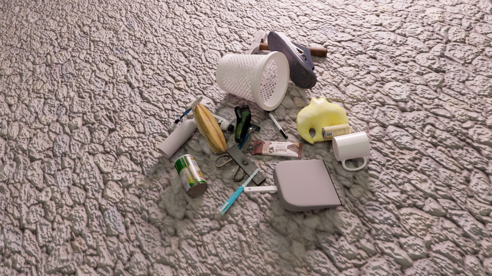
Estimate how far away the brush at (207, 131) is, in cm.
115.9
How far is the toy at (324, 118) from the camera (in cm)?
112.9
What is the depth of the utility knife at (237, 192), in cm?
104.1
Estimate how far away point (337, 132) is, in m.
1.058
